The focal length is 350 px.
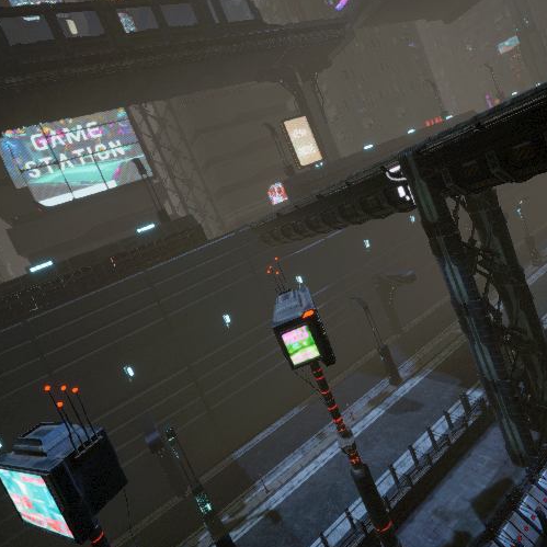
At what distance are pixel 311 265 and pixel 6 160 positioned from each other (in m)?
23.8

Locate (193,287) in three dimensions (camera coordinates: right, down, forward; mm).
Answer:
(-4695, 769, 20651)

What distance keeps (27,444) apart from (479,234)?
1498cm

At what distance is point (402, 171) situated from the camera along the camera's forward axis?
1176 centimetres

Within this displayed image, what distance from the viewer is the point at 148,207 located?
103 ft

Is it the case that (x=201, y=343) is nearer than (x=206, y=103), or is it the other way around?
(x=201, y=343)

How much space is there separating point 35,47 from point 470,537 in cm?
2868

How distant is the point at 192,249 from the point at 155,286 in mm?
3136

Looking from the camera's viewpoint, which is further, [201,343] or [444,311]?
[444,311]

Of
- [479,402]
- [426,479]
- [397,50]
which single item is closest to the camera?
[426,479]

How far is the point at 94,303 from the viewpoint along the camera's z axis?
18.4 meters

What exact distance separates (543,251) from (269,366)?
26400mm

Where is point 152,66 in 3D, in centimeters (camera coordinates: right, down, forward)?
(-747, -1288, 2112)

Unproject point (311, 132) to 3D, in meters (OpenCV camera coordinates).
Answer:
(2.99, -11.12, 26.86)

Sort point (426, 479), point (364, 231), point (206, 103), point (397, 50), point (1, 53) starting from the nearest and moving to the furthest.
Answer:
point (426, 479) → point (1, 53) → point (364, 231) → point (206, 103) → point (397, 50)

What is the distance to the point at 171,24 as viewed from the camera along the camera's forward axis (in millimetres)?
31755

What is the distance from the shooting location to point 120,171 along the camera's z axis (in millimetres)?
28826

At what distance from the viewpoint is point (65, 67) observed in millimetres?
18802

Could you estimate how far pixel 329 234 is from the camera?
82.5 feet

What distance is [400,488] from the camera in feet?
46.1

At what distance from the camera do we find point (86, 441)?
6.80m

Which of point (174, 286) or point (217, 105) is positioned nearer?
point (174, 286)

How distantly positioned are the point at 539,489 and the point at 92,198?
106 feet
